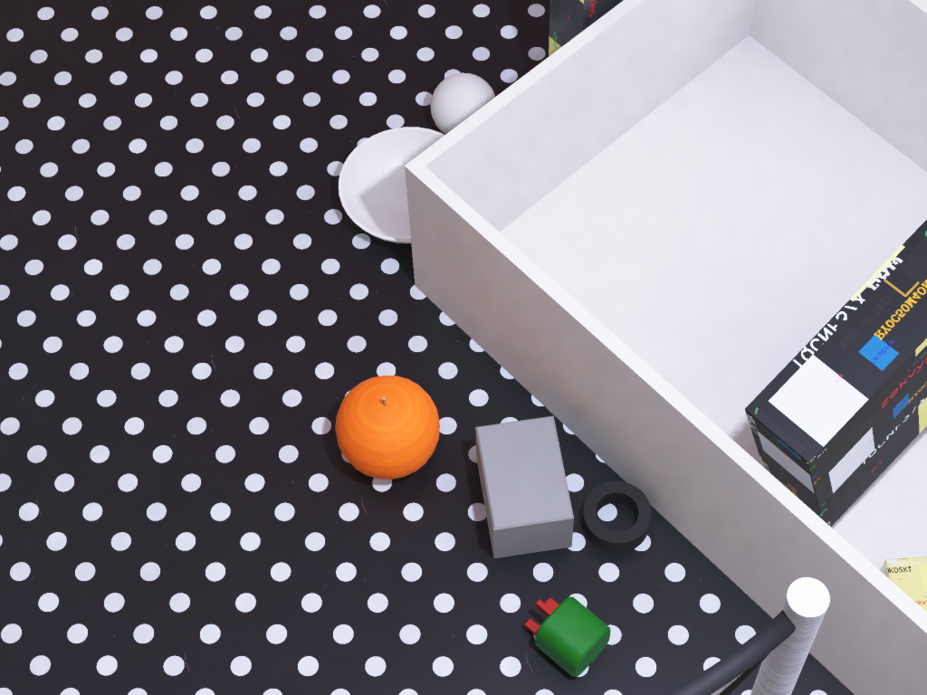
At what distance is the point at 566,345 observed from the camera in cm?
129.9

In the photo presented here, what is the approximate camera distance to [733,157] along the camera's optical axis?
152.4 cm

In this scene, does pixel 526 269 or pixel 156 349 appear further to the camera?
pixel 156 349

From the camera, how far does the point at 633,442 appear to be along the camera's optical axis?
1317 millimetres

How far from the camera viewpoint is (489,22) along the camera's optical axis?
5.271 ft

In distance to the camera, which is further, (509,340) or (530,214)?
(530,214)

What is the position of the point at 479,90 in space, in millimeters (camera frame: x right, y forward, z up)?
(13, 1502, 216)

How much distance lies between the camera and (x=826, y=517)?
4.232 ft

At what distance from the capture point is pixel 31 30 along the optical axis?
161.4 cm

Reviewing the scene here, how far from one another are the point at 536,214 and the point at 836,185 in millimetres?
255

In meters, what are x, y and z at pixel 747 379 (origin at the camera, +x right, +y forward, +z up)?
(0.225, 1.418, -0.025)

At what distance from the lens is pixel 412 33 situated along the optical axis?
1.602 m

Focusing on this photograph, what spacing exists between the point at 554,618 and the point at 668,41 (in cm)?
49.9

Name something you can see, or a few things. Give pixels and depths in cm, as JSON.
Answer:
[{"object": "charger", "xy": [569, 634], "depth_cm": 127.8}]

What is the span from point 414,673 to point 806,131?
23.01 inches

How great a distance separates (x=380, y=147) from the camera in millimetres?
1515

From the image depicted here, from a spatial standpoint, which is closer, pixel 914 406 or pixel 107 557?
pixel 914 406

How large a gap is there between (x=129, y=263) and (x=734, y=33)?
0.560 metres
